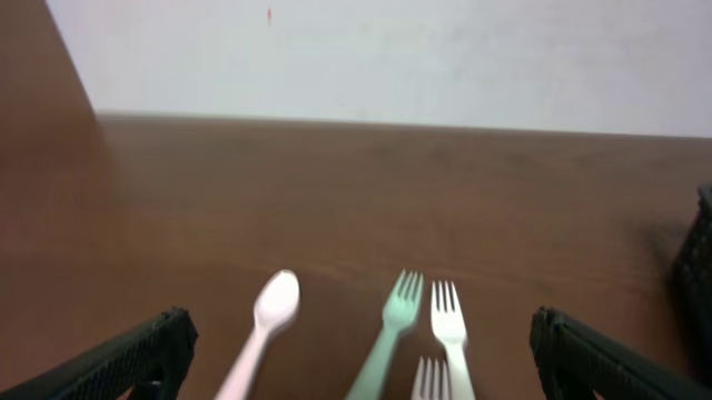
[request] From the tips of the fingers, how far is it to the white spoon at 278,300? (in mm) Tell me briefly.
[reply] Approximately 218 millimetres.
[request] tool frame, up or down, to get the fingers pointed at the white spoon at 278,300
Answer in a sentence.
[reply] The gripper should go down.
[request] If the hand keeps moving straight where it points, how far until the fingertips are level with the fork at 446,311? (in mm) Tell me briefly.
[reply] Approx. 152 millimetres.
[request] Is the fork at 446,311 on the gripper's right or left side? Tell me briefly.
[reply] Right, that's it.
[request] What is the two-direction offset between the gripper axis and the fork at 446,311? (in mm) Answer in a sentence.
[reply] Go 72 millimetres to the right and 137 millimetres down.
